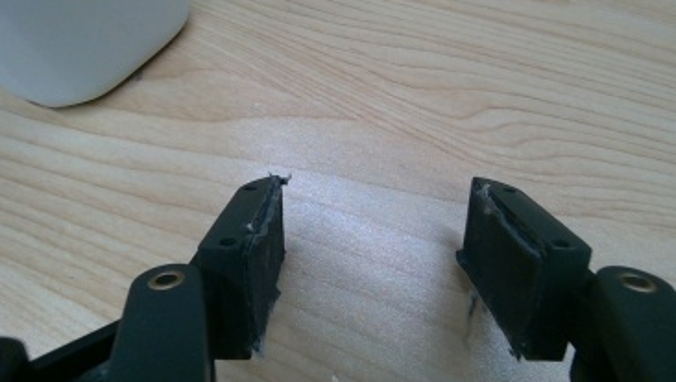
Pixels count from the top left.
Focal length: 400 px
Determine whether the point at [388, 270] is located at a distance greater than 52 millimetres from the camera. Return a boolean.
true

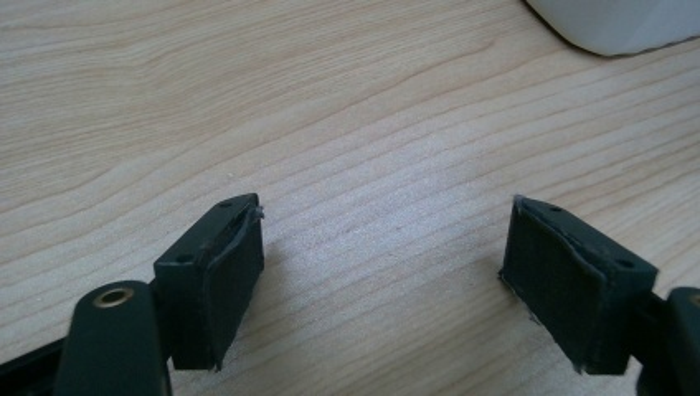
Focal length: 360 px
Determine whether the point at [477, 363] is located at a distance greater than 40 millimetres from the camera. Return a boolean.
true

